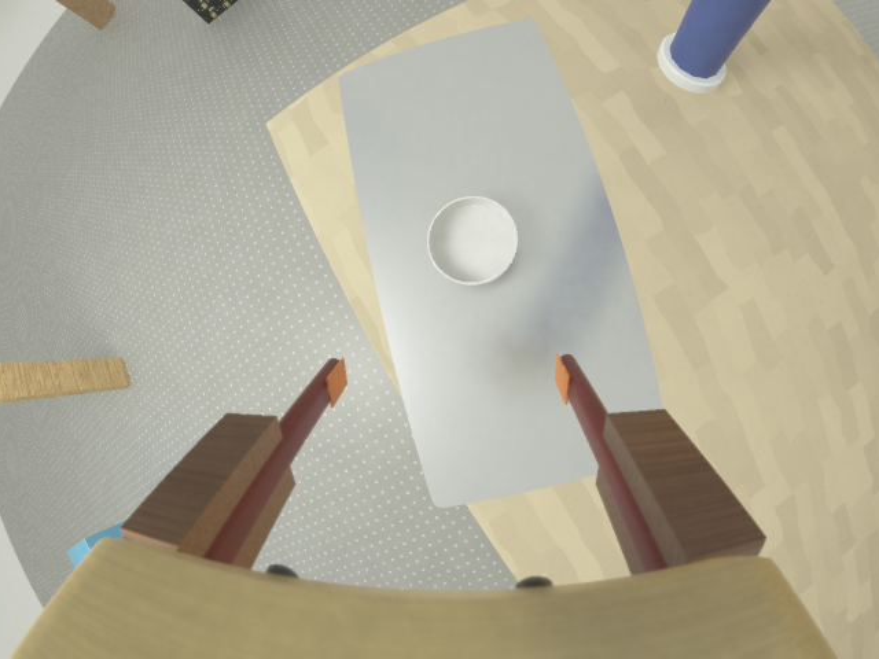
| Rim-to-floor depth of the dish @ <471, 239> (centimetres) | 1.9 cm |
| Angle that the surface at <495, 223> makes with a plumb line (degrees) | 90 deg |
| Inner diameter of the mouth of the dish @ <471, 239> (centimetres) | 8.8 cm |
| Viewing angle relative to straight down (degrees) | 12 deg |
